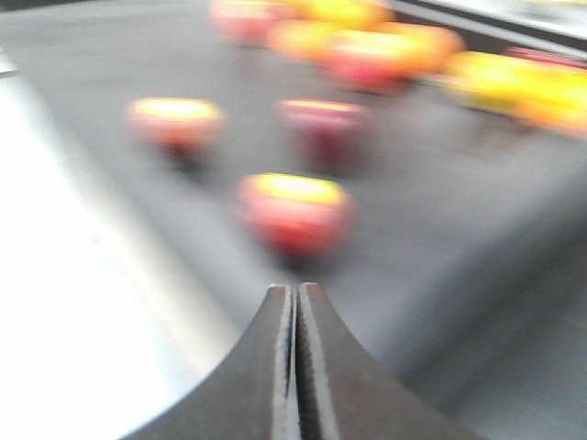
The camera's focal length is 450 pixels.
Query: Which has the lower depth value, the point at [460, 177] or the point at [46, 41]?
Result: point at [460, 177]
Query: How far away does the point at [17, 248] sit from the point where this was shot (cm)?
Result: 166.8
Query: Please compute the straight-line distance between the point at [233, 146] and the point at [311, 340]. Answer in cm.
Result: 48.6
